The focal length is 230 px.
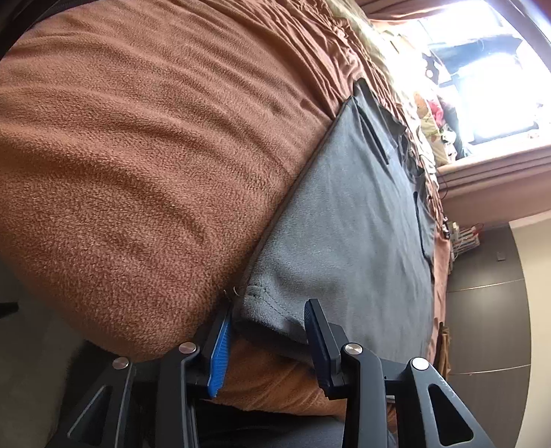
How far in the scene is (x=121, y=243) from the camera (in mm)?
82

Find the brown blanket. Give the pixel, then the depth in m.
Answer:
(126, 143), 0.092 m

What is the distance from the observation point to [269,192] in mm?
159

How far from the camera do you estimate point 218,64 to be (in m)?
0.158

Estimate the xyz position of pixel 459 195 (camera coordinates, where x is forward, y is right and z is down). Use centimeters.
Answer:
(149.0, 158.0, -29.2)

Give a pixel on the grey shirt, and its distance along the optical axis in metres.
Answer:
(346, 225), 0.211 metres

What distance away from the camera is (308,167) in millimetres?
191

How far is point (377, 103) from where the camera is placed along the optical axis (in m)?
0.533

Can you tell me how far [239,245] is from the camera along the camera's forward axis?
0.129 metres

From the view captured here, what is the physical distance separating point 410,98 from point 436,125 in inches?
25.35

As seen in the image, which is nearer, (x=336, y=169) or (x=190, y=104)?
(x=190, y=104)

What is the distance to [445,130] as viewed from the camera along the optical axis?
1.418 m

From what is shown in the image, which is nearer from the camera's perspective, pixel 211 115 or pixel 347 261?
pixel 211 115

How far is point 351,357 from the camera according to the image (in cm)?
6.6

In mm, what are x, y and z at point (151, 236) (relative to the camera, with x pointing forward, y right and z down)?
(93, -56, 5)

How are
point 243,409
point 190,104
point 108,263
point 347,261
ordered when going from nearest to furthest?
point 108,263 → point 243,409 → point 190,104 → point 347,261

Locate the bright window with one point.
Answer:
(491, 80)

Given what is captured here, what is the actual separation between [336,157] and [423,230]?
1.653ft

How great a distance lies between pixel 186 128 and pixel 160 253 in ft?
0.242

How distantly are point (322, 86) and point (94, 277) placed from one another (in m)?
0.365
